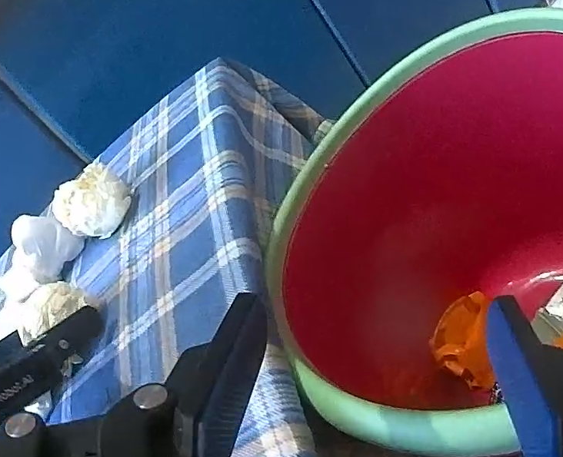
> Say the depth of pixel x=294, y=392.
0.171 m
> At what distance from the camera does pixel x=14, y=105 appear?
0.599 m
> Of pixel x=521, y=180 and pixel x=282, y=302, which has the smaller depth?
pixel x=282, y=302
